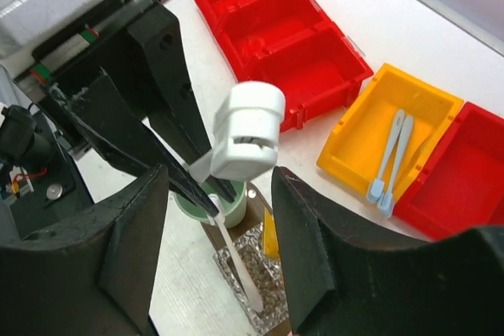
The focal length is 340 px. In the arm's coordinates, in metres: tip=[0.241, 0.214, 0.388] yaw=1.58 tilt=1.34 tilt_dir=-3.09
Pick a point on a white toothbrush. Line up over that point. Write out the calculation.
White toothbrush: pixel (255, 299)
Where the gripper would land: (262, 249)
Gap right in the picture: about -0.014 m
Gap up in the picture: about -0.046 m
Picture right, in the arm's axes = (cos(yaw), sin(yaw)) = (cos(1.58), sin(1.58)) = (-0.009, 1.000)
Picture up, in the arm's axes = (-sin(yaw), cos(yaw)) = (-1.000, -0.009)
Move = gap right * picture right + gap up * picture up = -0.014 * (-0.009, 1.000) + (-0.046) * (-1.000, -0.009) = (0.046, -0.014) m
New position = tip + move = (0.241, 0.214) + (0.046, -0.014) = (0.287, 0.200) m
Length of the move = sqrt(0.046^2 + (-0.014)^2) = 0.048 m
Lined up already (within 0.02 m)? 0.048 >= 0.02, so no
